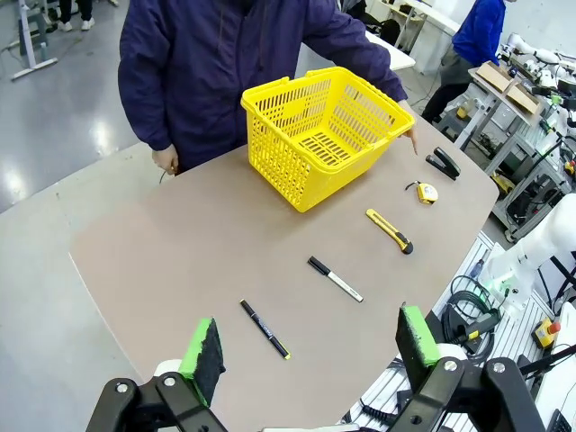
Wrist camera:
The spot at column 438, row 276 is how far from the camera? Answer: approx. 71.9 cm
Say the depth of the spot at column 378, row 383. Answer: approx. 67.8 cm
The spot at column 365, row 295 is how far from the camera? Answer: approx. 64.7 cm
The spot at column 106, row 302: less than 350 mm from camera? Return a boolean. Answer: false
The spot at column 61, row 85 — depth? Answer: approx. 206.9 cm
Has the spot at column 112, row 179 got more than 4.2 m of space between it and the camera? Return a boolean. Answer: false
